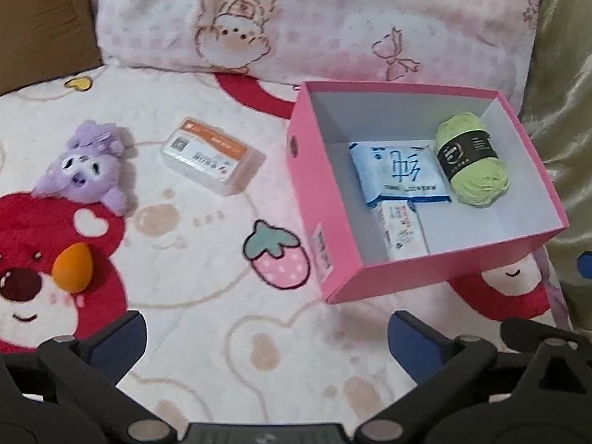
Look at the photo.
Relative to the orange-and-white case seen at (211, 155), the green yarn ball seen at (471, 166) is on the right in the image.
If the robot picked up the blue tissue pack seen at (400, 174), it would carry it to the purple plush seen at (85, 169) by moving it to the left in the frame.
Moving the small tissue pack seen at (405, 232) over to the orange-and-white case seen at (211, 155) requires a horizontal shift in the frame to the left.
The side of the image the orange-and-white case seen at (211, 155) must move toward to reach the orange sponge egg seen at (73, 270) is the left.
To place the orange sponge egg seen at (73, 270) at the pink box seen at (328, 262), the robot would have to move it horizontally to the right in the image.
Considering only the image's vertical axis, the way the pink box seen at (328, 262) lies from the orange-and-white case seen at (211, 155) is down.
